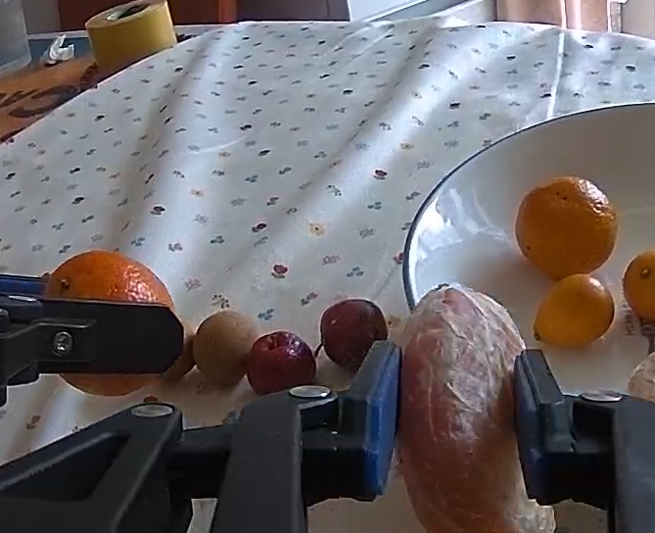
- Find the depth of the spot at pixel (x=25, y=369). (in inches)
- 6.1 in
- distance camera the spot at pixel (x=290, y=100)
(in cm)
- 48.9 cm
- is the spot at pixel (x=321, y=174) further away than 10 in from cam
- Yes
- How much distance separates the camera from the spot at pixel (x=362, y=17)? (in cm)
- 110.2 cm
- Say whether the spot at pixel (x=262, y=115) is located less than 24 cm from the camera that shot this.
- No
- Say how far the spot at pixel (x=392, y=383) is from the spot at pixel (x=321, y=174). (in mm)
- 264 mm
